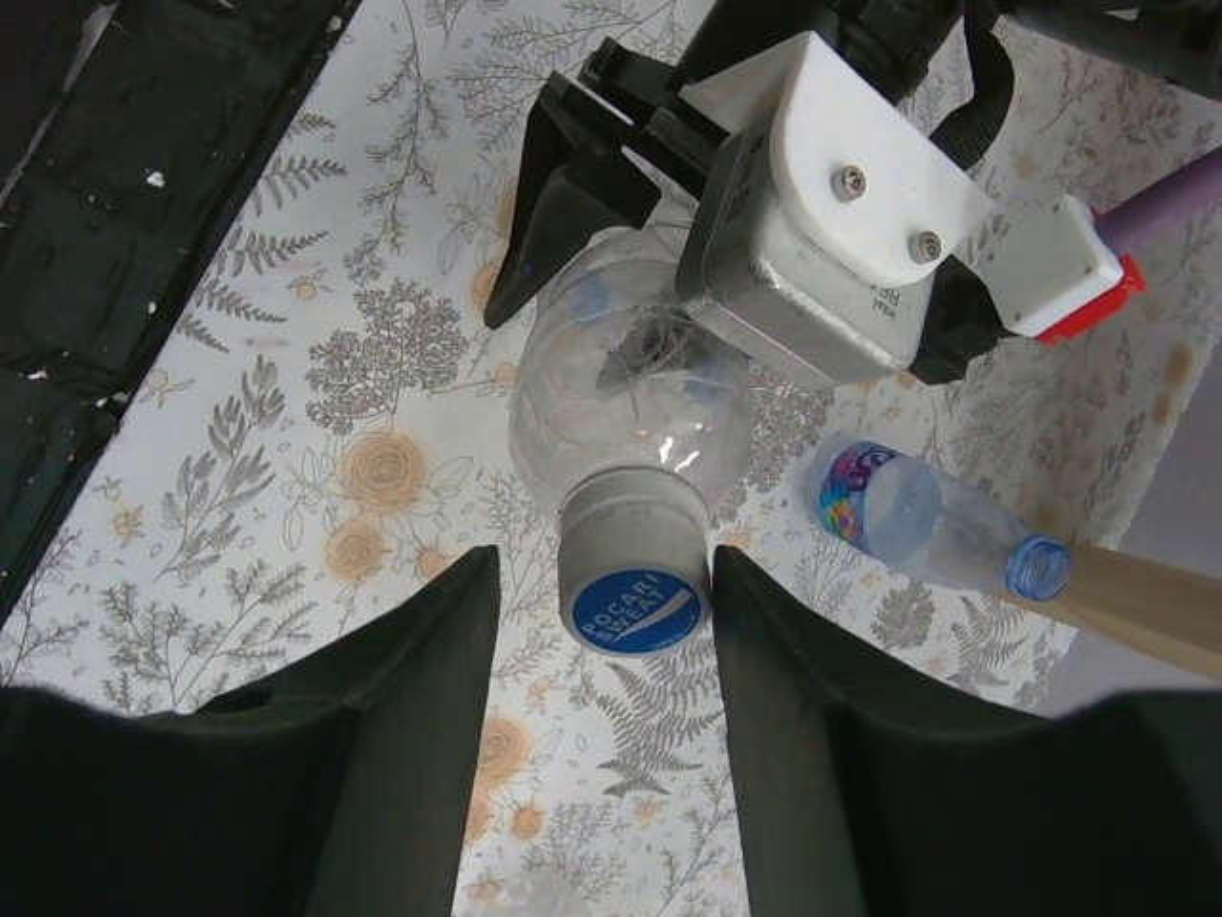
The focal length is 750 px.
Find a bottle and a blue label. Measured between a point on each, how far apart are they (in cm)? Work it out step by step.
Bottle: pixel (902, 511), depth ≈ 40.3 cm
Blue label: pixel (634, 612), depth ≈ 13.7 cm
Offset across the image ≈ 15.2 cm
Depth offset = 40.3 - 13.7 = 26.6 cm
Straight-line distance = sqrt(offset across the image^2 + depth offset^2) = sqrt(15.2^2 + 26.6^2) = 30.6 cm
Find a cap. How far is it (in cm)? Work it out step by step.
Position in the image: (634, 524)
Edges: (633, 467), (633, 656)
Span in the image = 656 - 467 = 189 px
Actual span ≈ 3.6 cm
Distance from the camera = focal length * actual span / span in the image = 750 * 3.6 / 189 = 14.3 cm
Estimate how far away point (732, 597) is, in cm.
12.2
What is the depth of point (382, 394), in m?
0.360
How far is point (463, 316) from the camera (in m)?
0.369
